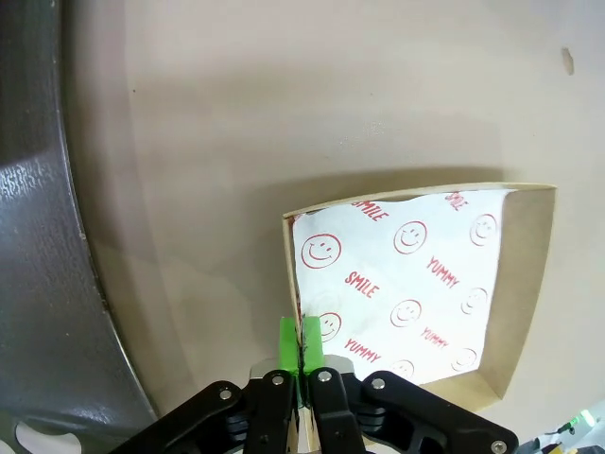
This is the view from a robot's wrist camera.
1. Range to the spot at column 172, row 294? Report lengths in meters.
The camera is 0.163 meters from the spot at column 172, row 294.
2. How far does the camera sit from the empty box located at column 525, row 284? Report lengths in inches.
Close to 6.2 inches.
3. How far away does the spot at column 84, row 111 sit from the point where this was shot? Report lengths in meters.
About 0.130 meters.
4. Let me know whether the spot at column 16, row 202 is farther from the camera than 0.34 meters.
Nope
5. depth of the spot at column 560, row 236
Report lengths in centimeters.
The depth is 17.2 centimeters.
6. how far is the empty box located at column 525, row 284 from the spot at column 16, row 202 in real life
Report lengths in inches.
The distance is about 10.9 inches.
